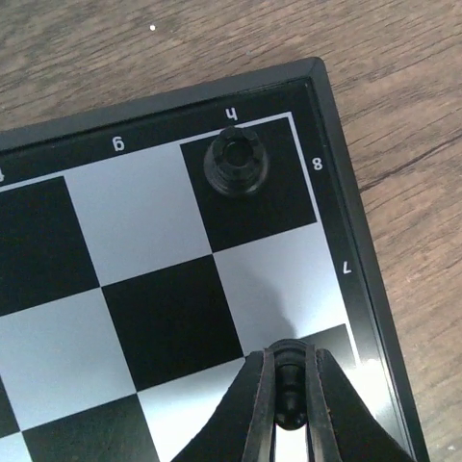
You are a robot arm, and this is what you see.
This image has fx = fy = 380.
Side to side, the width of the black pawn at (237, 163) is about 1.7 cm.
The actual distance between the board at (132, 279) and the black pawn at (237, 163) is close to 4.3 cm.
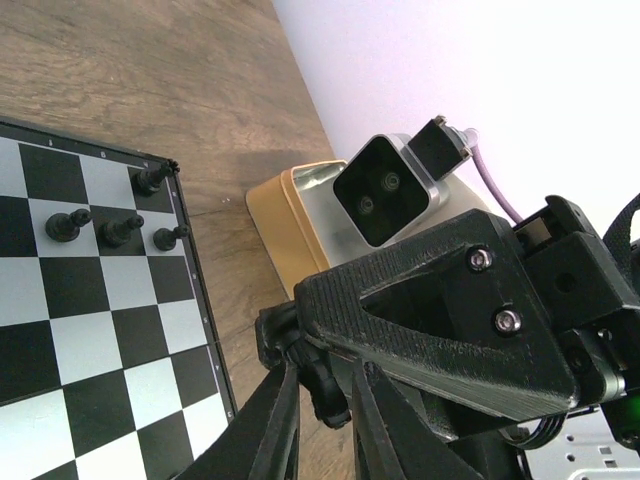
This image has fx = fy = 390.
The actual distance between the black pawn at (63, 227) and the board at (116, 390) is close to 8.9 cm.
